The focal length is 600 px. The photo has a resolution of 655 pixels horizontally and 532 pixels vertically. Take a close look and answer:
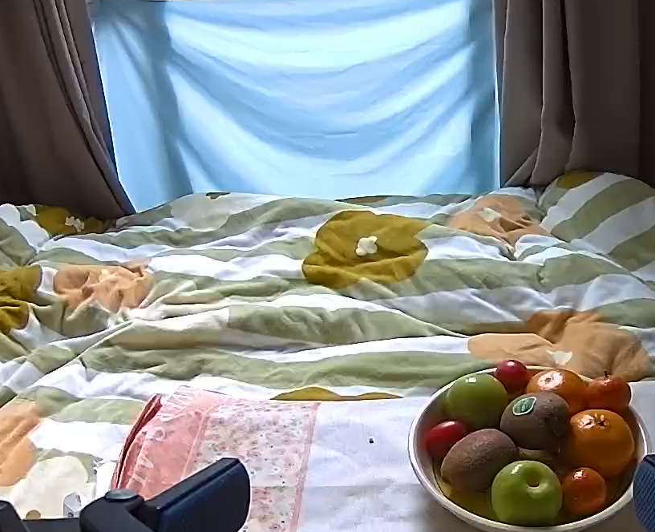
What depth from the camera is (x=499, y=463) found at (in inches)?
16.52

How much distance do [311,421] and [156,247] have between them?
969 mm

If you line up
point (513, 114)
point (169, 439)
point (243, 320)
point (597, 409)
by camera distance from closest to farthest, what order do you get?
point (597, 409) → point (169, 439) → point (243, 320) → point (513, 114)

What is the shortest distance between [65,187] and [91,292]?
24.60 inches

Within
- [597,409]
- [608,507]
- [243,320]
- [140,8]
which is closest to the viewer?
[608,507]

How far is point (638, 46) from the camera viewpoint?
124.9 centimetres

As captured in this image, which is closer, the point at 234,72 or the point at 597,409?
the point at 597,409

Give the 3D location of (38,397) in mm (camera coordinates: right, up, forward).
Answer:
(-528, -218, 970)

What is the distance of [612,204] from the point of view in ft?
3.967

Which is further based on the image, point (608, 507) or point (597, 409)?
point (597, 409)

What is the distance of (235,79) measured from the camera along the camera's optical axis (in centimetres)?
167.9

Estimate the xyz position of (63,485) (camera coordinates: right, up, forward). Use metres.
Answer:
(-0.396, -0.301, 0.768)

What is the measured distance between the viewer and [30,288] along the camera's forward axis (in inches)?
46.46

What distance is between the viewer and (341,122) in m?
1.696

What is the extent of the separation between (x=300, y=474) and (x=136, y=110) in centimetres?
151.5

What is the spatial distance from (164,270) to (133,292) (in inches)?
3.65

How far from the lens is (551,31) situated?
123.9 centimetres

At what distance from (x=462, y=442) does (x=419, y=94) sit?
4.459 ft

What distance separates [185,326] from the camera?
1.056 meters

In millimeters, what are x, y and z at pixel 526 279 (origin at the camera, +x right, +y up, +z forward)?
(353, -21, 1027)

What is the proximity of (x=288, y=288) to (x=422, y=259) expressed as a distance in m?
0.266

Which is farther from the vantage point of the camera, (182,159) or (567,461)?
(182,159)

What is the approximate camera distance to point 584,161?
133.5 centimetres
